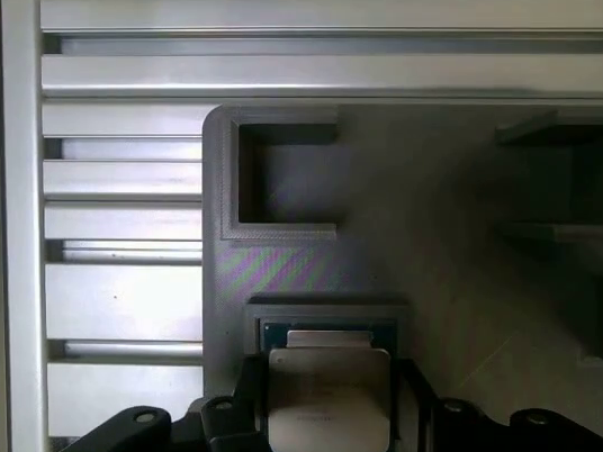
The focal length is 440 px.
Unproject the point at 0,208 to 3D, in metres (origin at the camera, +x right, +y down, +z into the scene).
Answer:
(-0.122, -0.007, 0.176)

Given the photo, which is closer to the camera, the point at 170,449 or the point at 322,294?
the point at 170,449

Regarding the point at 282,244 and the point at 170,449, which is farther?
the point at 282,244

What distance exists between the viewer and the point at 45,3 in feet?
0.546

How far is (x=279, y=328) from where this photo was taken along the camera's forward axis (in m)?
0.152

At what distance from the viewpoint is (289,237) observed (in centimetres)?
12.7

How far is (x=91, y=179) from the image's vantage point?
6.68 inches

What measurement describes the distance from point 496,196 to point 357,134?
0.055m

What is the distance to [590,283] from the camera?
161mm

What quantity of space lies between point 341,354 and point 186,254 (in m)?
0.069

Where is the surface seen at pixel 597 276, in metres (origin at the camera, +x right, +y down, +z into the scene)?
(0.108, 0.018, 0.160)

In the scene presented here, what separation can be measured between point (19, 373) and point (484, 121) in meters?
0.203

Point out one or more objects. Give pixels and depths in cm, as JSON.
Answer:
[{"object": "cpu", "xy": [329, 400], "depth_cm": 14.8}, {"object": "grey holder tray", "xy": [442, 241], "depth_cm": 16.1}]

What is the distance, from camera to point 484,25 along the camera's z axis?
165mm

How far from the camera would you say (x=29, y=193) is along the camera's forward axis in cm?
17.0

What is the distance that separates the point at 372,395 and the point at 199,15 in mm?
151

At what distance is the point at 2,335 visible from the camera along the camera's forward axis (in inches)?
6.93
